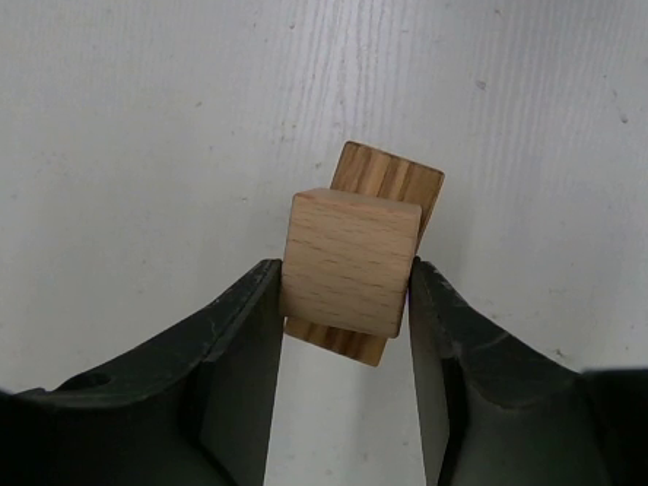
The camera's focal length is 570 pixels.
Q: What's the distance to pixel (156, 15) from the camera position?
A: 269 mm, roughly.
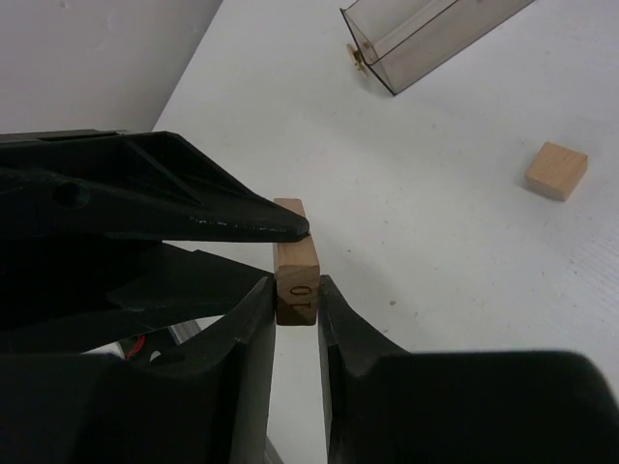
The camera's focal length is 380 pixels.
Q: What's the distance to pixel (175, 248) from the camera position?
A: 178 mm, roughly.
